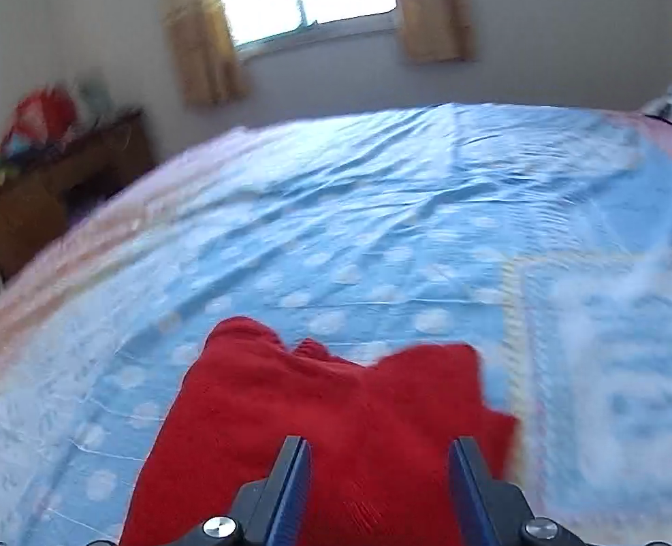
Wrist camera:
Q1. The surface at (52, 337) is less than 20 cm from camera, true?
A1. no

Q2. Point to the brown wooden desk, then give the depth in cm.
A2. (53, 197), 163 cm

